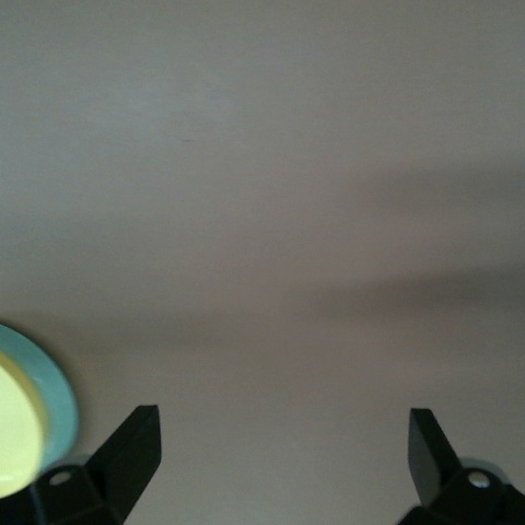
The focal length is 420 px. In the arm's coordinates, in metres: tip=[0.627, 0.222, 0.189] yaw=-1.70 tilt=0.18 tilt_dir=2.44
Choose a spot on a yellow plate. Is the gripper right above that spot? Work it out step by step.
Yellow plate: at (4, 412)
Spot straight below the gripper: (324, 277)
Gap right in the picture ≈ -0.272 m
Gap up in the picture ≈ -0.114 m
Picture right, in the arm's axes = (cos(yaw), sin(yaw)) = (cos(-1.70), sin(-1.70)) = (-0.129, -0.992)
Picture up, in the arm's axes = (-sin(yaw), cos(yaw)) = (0.992, -0.129)
Move = gap right × picture right + gap up × picture up = -0.272 × (-0.129, -0.992) + (-0.114) × (0.992, -0.129) = (-0.078, 0.285) m
New position = tip + move = (0.627, 0.222) + (-0.078, 0.285) = (0.549, 0.507) m
Distance to move = √((-0.078)² + 0.285²) = 0.295 m
Lined up (within 0.02 m)? 0.295 ≥ 0.02, so no
